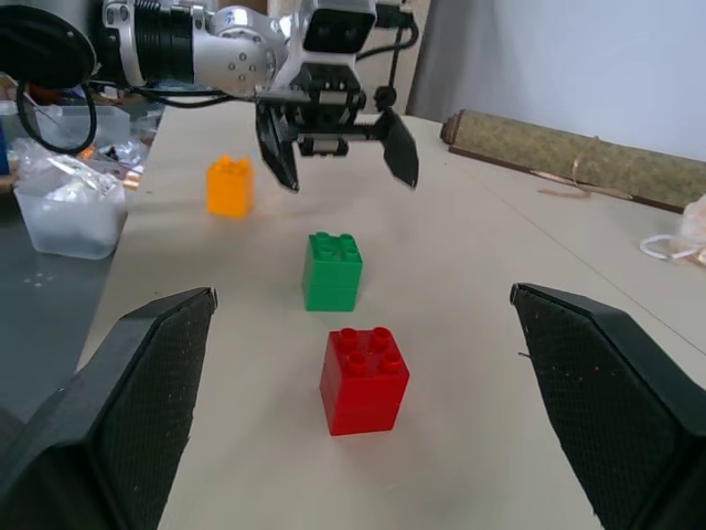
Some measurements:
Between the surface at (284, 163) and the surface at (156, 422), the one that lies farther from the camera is the surface at (284, 163).
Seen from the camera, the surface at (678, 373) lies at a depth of 63 mm.
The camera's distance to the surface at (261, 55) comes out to 337 mm.
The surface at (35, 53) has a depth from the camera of 278 mm.
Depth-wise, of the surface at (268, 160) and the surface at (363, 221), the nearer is the surface at (268, 160).
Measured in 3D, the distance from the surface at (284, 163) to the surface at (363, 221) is 125 mm.
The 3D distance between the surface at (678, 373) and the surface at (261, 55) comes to 346 mm.
